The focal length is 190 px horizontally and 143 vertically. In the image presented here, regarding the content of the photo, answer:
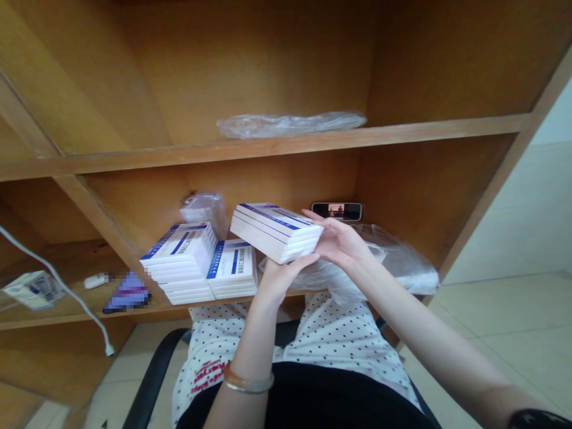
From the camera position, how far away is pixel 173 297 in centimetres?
32.5

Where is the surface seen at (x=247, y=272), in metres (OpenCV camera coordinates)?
(-0.067, 0.133, 0.328)

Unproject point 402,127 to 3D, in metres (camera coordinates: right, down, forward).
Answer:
(0.128, -0.127, 0.230)

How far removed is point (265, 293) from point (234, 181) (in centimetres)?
45.0

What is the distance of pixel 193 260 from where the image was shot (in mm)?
284

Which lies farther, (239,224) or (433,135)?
(239,224)

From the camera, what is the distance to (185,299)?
1.089 feet

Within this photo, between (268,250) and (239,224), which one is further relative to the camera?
(239,224)

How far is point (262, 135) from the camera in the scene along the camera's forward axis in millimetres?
307

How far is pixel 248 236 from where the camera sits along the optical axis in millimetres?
323

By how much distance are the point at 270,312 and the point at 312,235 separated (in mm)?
150

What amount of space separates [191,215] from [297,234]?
311 mm

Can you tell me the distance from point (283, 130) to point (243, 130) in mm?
62

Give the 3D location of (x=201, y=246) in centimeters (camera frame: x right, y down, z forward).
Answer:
(-14.8, 7.5, 32.5)

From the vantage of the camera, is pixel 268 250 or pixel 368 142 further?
pixel 268 250

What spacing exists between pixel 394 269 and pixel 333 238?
7.47 inches

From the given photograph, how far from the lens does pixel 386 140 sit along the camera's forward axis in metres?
0.23

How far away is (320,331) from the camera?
422mm

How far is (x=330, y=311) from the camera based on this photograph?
47.3 centimetres

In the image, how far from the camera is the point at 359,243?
28.5 cm

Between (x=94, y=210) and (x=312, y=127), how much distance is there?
1.059 feet
